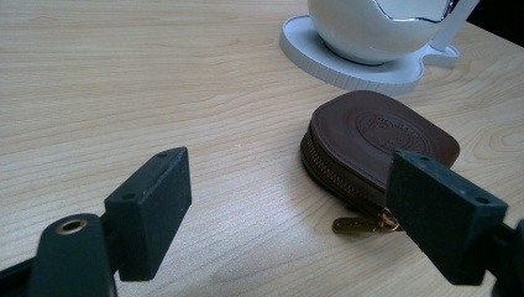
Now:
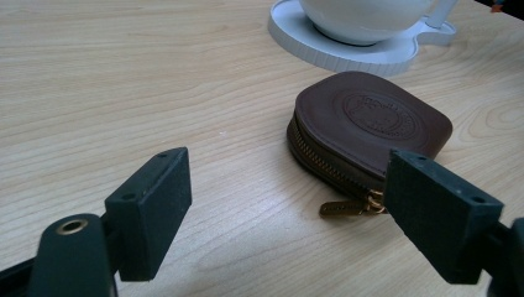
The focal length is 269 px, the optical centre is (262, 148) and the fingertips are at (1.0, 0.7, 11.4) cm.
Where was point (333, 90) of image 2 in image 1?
[346, 109]
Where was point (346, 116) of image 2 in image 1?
[360, 135]
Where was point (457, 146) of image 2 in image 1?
[464, 167]
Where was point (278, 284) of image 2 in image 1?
out of view
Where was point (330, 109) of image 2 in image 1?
[344, 127]
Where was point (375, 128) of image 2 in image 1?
[387, 147]
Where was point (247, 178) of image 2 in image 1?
[262, 191]
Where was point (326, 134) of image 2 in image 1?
[341, 151]
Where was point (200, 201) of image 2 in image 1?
[217, 211]
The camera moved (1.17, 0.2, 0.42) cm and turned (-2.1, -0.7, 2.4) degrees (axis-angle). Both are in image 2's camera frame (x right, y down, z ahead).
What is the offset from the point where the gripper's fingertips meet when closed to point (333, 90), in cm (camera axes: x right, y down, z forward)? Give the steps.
Match in image 1: (346, 109)
Lens distortion: small
With the camera's turn undone = (346, 109) rotated by (2.1, 0.7, -2.4) degrees = (348, 95)
Shift in x = 348 − 333 = 15 px
Pixels from centre = 348 − 262 = 86 px
Depth = (focal length × move right − pixels from centre × move ahead) / shift = (269 × 1.17 − 86 × 0.42) / 15 = (314.73 − 36.12) / 15 = 278.61 / 15 = 18.6 cm
Right of the camera = (x − centre x) × depth / focal length = (333 − 262) × 18.6 / 269 = 4.9 cm
Down from the camera = (y − centre y) × depth / focal length = (90 − 148) × 18.6 / 269 = -4.0 cm
Offset = (right, down, depth) − fingertips = (4.9, -4.0, 18.6) − (1.0, 0.7, 11.4) = (3.9, -4.7, 7.2) cm
Would closing now pinch that exact spot? no
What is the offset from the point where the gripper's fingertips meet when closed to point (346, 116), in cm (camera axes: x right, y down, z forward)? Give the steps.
Match in image 1: (360, 135)
Lens distortion: small
With the camera's turn undone = (360, 135) rotated by (2.1, 0.7, -2.4) degrees = (363, 121)
Shift in x = 363 − 346 = 17 px
Pixels from centre = 363 − 262 = 101 px
Depth = (focal length × move right − pixels from centre × move ahead) / shift = (269 × 1.17 − 101 × 0.42) / 17 = (314.73 − 42.42) / 17 = 272.31 / 17 = 16.0 cm
Right of the camera = (x − centre x) × depth / focal length = (346 − 262) × 16.0 / 269 = 5.0 cm
Down from the camera = (y − centre y) × depth / focal length = (116 − 148) × 16.0 / 269 = -1.9 cm
Offset = (right, down, depth) − fingertips = (5.0, -1.9, 16.0) − (1.0, 0.7, 11.4) = (4.0, -2.6, 4.6) cm
Would closing now pinch that exact spot? no
